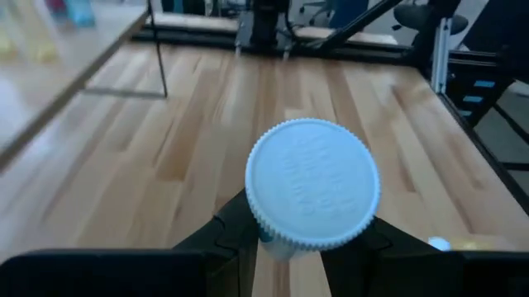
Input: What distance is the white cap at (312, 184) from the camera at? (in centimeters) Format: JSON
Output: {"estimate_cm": 6.6}
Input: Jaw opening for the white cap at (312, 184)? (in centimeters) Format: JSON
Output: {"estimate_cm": 3.3}
